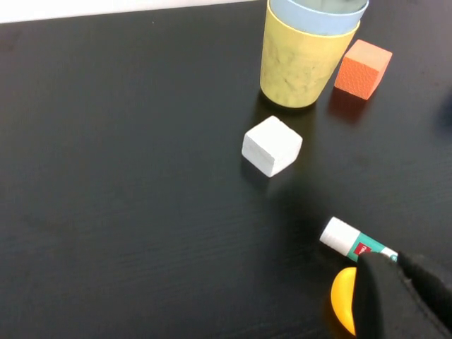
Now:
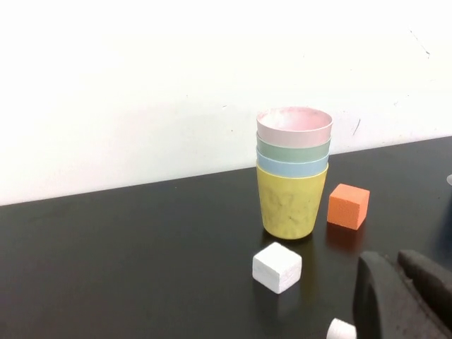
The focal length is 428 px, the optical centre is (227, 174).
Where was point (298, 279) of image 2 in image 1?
[293, 160]
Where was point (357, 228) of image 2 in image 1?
[367, 98]
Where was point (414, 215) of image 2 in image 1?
[434, 84]
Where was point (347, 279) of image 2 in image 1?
[349, 163]
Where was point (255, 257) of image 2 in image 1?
[247, 134]
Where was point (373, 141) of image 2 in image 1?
out of view
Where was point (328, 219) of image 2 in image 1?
[335, 84]
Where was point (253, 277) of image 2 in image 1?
[243, 154]
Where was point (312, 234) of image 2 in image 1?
[314, 104]
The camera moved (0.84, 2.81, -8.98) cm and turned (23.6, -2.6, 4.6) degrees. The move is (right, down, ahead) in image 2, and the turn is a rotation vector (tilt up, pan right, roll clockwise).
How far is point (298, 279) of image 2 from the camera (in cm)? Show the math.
Same point in image 1: (293, 160)
Lens distortion: small
Corrected for the turn = (293, 160) rotated by (-23.6, 2.6, -4.6) degrees = (325, 338)
Disparity in y = 338 - 279 = 59 px
Pixels from centre = 338 - 174 = 164 px
Depth = (focal length * move down - pixels from centre * move ahead) / disparity = (428 * 2.81 - 164 * (-8.98)) / 59 = (1202.68 - (-1472.72)) / 59 = 2675.4 / 59 = 45.3 cm
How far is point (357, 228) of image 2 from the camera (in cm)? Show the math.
Same point in image 1: (367, 98)
Lens distortion: small
Corrected for the turn = (367, 98) rotated by (-23.6, 2.6, -4.6) degrees = (391, 265)
Disparity in y = 265 - 228 = 37 px
Pixels from centre = 265 - 174 = 91 px
Depth = (focal length * move down - pixels from centre * move ahead) / disparity = (428 * 2.81 - 91 * (-8.98)) / 37 = (1202.68 - (-817.18)) / 37 = 2019.86 / 37 = 54.6 cm
